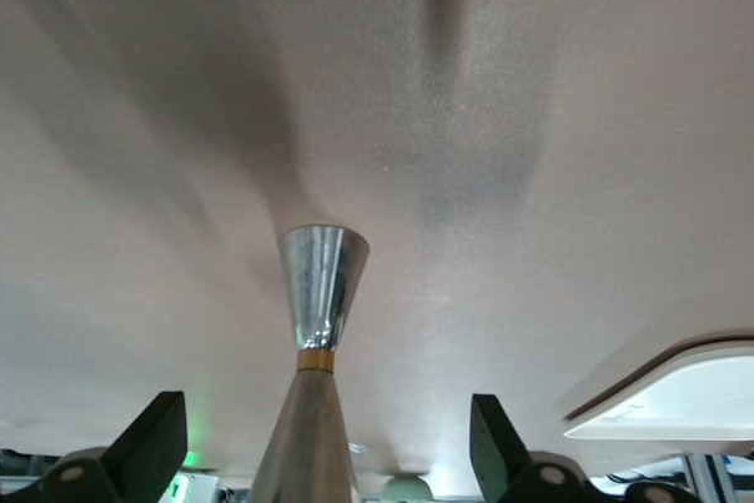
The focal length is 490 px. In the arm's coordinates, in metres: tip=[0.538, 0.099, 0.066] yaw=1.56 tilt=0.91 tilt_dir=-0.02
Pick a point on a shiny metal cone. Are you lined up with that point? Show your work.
Shiny metal cone: at (302, 492)
Going straight down, the gripper lands at: (328, 421)
Error right in the picture ≈ -0.005 m
Error up in the picture ≈ 0.016 m (as if seen from straight overhead; perspective puts the point's pixel below the landing spot)
Picture right, in the arm's axes = (cos(yaw), sin(yaw)) = (cos(1.56), sin(1.56)) = (0.011, 1.000)
Picture up, in the arm's axes = (-sin(yaw), cos(yaw)) = (-1.000, 0.011)
Move = error right × picture right + error up × picture up = -0.005 × (0.011, 1.000) + 0.016 × (-1.000, 0.011) = (-0.016, -0.005) m
Goal = tip + move = (0.538, 0.099) + (-0.016, -0.005) = (0.522, 0.094) m
Length of the move = √((-0.016)² + (-0.005)²) = 0.017 m
Lined up (within 0.02 m)? 0.017 < 0.02, so yes
